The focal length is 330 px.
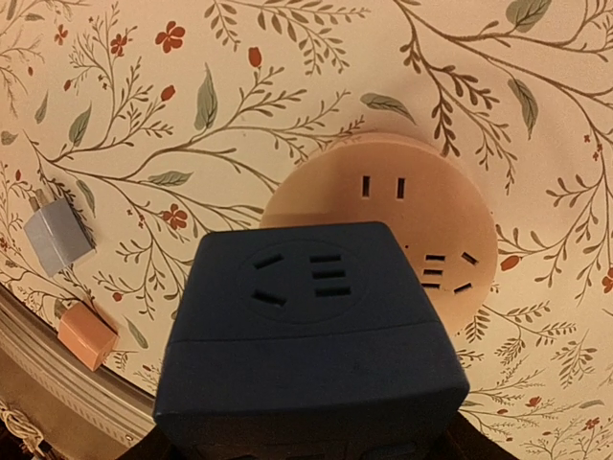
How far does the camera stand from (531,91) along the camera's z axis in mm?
113

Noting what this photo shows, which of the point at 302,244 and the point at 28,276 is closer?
the point at 302,244

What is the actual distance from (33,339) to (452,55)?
46.5 centimetres

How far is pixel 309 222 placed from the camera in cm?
12.5

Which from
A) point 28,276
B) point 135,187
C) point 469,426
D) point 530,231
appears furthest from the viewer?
point 28,276

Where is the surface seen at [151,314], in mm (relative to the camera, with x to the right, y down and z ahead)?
(-107, 60, 203)

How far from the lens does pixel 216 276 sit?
7.6 cm

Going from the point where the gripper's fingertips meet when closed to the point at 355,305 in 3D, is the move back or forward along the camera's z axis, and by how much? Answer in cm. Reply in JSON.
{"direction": "back", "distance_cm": 2.6}

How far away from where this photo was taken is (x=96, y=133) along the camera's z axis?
16.1cm

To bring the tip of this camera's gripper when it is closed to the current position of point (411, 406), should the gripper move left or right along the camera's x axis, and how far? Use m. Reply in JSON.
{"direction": "right", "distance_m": 0.017}

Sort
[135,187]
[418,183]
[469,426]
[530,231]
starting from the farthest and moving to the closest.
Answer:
[135,187]
[530,231]
[418,183]
[469,426]

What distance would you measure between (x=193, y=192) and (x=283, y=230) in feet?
0.294

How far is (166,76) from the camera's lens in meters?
0.142

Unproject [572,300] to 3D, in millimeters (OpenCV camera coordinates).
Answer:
(153, 42, 143)

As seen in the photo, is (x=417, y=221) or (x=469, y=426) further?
(x=417, y=221)

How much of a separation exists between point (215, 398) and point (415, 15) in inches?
5.81

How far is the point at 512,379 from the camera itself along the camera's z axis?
0.557 ft

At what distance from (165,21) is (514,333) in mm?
255

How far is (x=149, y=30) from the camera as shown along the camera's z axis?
13.4 cm

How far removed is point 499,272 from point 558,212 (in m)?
0.044

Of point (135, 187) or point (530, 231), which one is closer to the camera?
point (530, 231)

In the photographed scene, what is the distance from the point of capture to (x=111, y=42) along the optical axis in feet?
0.457

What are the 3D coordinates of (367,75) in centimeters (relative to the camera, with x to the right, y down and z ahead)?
(2.5, -6.5, 12.7)

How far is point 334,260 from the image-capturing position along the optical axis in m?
0.082

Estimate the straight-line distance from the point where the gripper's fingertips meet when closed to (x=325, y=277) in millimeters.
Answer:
44

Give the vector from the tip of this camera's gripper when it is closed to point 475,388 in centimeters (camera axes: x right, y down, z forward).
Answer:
(10.8, 5.2, 8.4)

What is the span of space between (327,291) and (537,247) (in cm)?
13.0
